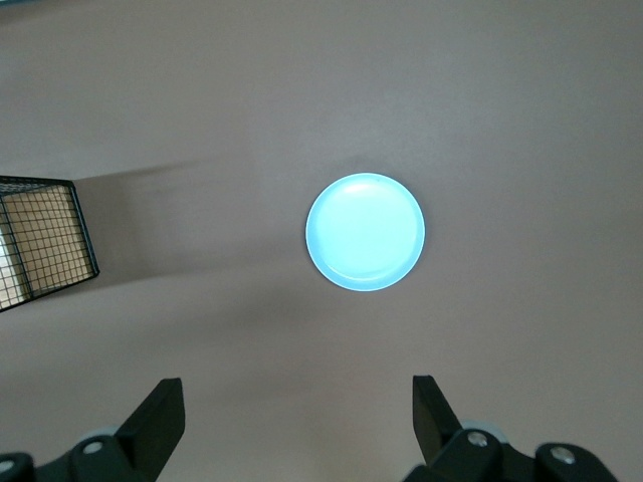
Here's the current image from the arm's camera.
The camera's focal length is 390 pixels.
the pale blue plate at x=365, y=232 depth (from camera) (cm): 61.4
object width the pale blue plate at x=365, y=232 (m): 0.187
